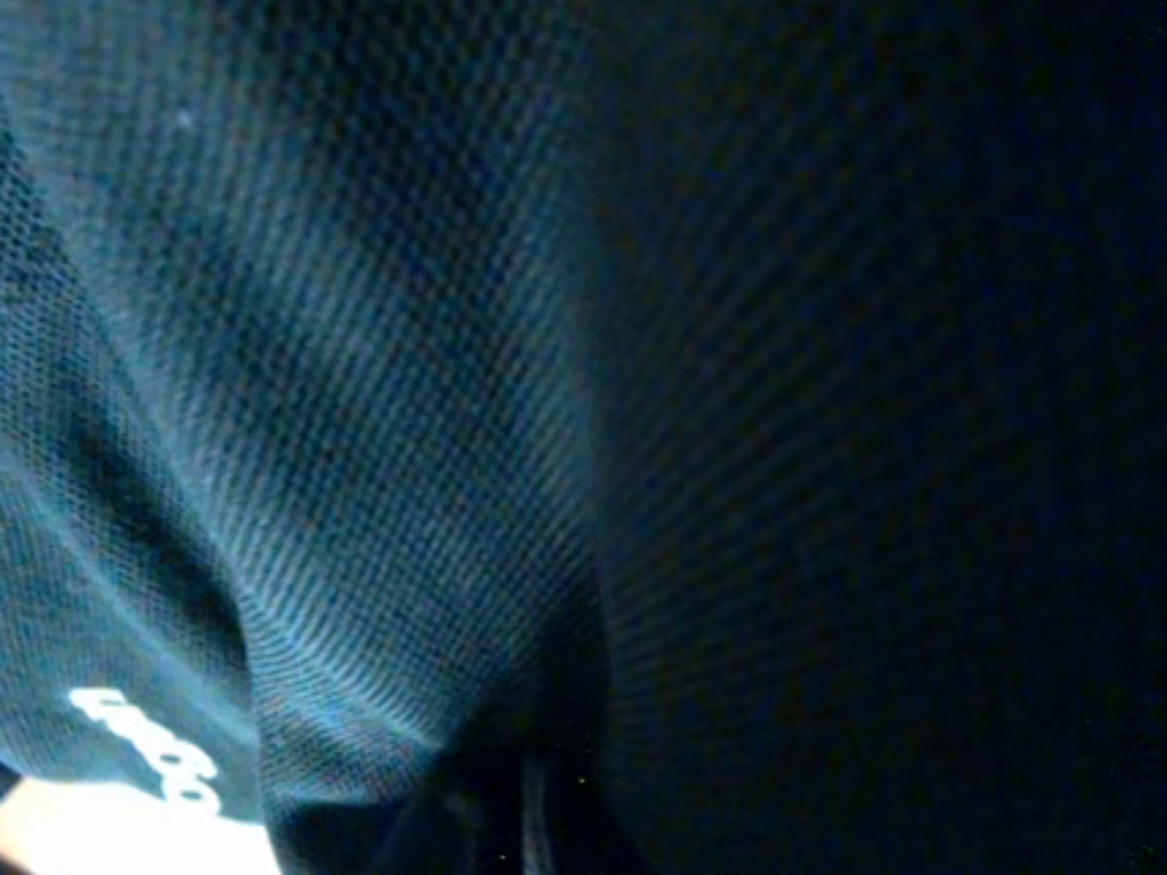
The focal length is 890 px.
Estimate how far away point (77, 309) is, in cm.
9.0
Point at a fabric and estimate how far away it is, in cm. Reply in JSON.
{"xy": [350, 402], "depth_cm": 7.8}
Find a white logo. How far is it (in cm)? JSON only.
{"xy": [186, 770], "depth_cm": 12.9}
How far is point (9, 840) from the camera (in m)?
0.372
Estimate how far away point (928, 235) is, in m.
0.056
